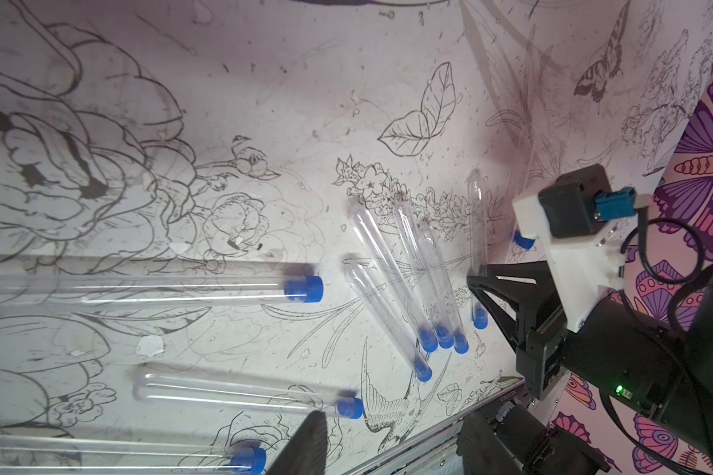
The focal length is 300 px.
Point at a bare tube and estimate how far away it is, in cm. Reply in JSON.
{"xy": [159, 386], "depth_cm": 16.2}
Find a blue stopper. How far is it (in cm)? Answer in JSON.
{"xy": [351, 405], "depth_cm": 24.7}
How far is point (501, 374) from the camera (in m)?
0.446
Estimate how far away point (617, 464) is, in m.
0.636
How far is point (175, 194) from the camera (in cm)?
13.4
